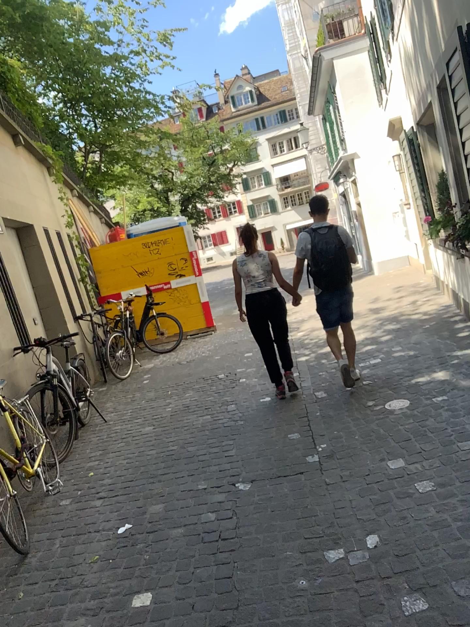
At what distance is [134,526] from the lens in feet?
10.1

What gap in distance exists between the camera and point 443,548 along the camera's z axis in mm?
2268

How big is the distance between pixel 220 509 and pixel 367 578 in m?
1.07

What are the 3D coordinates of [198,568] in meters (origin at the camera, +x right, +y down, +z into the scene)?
(-0.18, 1.23, 2.53)

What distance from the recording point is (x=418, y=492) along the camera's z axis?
276cm

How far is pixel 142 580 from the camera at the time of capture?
2.52 metres

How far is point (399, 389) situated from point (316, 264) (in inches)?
49.6

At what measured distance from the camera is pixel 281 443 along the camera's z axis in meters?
3.92

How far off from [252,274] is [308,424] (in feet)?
4.78

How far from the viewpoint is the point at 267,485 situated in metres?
3.29

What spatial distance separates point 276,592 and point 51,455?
287 cm

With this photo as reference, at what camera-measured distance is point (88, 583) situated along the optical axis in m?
2.60

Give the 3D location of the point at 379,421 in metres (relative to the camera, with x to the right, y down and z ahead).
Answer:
(1.05, 0.80, 3.86)

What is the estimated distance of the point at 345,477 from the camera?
3152 millimetres

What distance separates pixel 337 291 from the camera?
469 centimetres

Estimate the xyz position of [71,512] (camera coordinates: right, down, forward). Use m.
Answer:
(-1.09, 1.33, 3.48)
